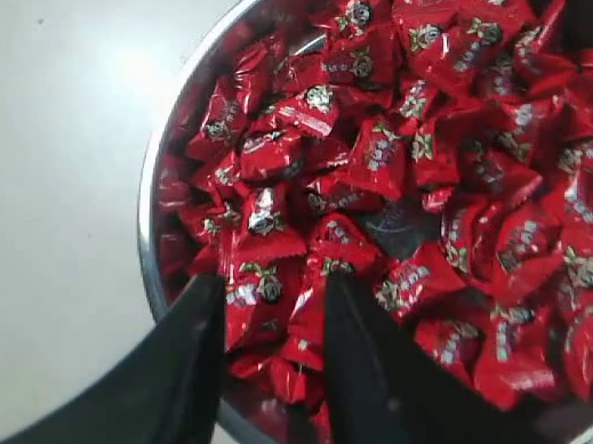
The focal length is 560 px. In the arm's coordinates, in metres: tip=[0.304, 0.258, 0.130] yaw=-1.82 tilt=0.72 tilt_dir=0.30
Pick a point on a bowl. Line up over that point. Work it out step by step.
Bowl: at (273, 430)
Where the gripper would land: (397, 308)
Offset right in the image ≈ -0.048 m
Offset up in the image ≈ -0.046 m
Image right, in the arm's axes = (cos(yaw), sin(yaw)) = (cos(-1.82), sin(-1.82)) = (-0.247, -0.969)
Image up, in the arm's axes = (-sin(yaw), cos(yaw)) = (0.969, -0.247)
Move = offset right · image right + offset up · image up = -0.048 · (-0.247, -0.969) + (-0.046) · (0.969, -0.247) = (-0.033, 0.058) m
Target = tip + move = (0.304, 0.258) + (-0.033, 0.058) = (0.271, 0.316) m
Distance to move = √((-0.033)² + 0.058²) = 0.067 m
Lined up before moving (within 0.02 m)? 0.067 ≥ 0.02, so no
